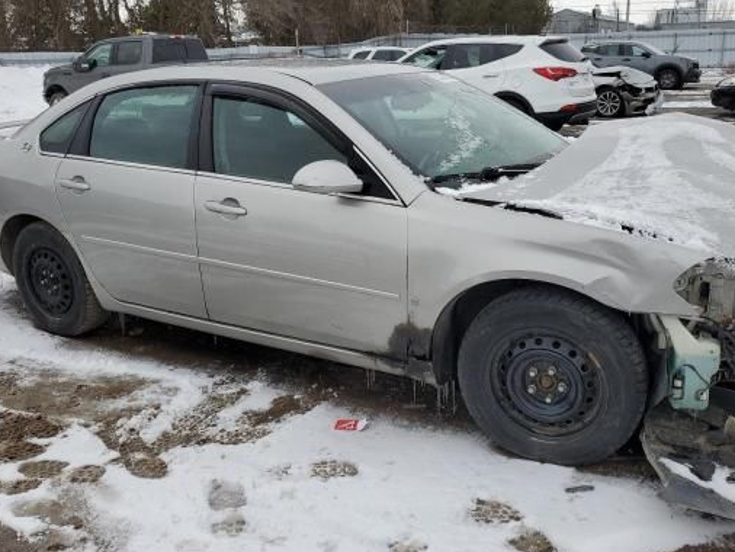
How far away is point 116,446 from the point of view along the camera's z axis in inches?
134

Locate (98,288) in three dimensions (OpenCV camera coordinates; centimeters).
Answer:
(-150, 7, 430)

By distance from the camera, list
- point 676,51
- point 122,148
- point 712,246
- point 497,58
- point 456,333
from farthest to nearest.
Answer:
point 676,51 > point 497,58 > point 122,148 > point 456,333 > point 712,246

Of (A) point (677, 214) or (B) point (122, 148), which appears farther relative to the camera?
(B) point (122, 148)

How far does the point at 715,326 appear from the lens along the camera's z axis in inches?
105

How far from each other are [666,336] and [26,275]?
3.70 m

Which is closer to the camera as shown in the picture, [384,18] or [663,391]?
[663,391]

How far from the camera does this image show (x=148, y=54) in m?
15.6

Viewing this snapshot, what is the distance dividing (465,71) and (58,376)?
30.2ft

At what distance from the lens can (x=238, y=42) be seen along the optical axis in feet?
109

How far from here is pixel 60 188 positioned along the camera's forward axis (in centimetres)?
423

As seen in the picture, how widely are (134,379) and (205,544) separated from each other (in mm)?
1549

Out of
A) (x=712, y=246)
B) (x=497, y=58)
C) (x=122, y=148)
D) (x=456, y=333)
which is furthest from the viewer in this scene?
(x=497, y=58)

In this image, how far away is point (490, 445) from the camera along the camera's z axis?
325 centimetres

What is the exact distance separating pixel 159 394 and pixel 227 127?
4.53 feet

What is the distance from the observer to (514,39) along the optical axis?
12.0m

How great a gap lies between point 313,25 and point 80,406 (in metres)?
33.6

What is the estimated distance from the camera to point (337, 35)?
3635 centimetres

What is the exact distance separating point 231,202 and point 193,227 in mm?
266

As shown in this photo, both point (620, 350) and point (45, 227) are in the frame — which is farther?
point (45, 227)

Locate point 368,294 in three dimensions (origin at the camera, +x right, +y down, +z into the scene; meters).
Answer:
(0.00, 0.08, 3.25)

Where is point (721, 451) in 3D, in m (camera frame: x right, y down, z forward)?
(1.30, 0.65, 2.76)

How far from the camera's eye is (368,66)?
4.13m
